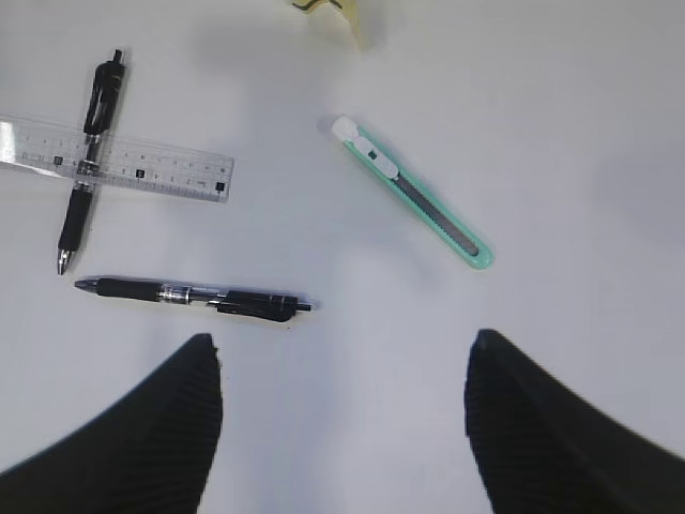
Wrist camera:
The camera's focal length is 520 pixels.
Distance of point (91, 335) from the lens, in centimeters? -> Maybe 33.2 cm.
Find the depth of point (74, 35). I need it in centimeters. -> Estimated at 34.9 cm.
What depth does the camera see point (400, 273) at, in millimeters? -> Its depth is about 326 mm.
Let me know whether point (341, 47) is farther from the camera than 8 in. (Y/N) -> Y
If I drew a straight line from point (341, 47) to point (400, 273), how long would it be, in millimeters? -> About 150 mm, straight-line.
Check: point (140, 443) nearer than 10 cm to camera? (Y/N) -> Y
